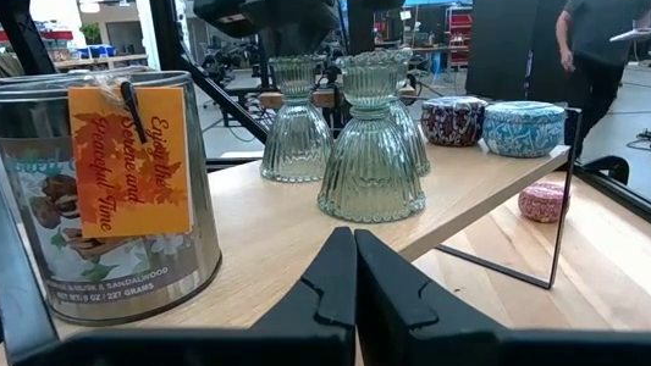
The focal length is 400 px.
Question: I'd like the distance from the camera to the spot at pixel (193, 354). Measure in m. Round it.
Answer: I'd say 0.03 m.

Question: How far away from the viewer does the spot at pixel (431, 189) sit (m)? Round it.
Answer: Around 0.28 m.

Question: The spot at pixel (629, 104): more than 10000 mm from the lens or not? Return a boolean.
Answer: False

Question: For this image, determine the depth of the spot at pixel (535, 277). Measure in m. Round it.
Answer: Close to 0.43 m.

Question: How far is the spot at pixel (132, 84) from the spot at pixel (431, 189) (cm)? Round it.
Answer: roughly 21 cm

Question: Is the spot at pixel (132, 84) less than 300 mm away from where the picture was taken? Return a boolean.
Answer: True

